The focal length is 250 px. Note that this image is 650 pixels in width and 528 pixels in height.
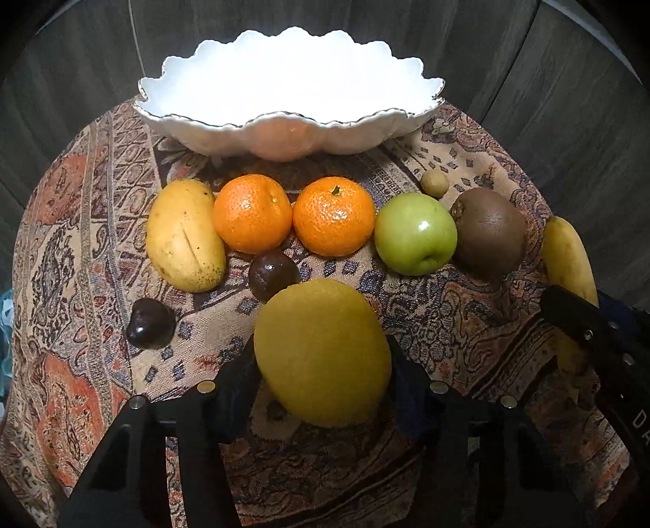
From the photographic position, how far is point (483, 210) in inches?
5.03

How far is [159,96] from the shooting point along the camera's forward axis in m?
0.146

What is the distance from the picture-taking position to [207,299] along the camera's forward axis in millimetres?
131

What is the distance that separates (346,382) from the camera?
76mm

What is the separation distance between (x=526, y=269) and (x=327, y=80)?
29.1cm

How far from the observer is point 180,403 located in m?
0.062

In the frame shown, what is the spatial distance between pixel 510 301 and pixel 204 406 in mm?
199

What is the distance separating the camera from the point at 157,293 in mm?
129

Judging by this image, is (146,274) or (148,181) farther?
(148,181)

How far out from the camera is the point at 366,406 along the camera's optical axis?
0.260 ft

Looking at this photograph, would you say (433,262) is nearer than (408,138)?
Yes

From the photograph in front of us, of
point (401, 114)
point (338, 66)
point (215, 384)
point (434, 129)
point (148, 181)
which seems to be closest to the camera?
point (215, 384)

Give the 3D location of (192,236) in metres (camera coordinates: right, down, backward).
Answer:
(-0.069, -0.021, -0.118)

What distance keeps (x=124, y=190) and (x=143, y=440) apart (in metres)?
0.206

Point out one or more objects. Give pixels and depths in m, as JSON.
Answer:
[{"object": "round yellow fruit", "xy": [323, 353], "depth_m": 0.077}, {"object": "big white wavy bowl", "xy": [291, 121], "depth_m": 0.105}]

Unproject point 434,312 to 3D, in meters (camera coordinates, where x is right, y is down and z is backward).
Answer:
(0.069, 0.023, -0.141)

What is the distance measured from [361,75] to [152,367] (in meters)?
0.349

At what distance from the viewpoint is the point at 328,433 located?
0.108m
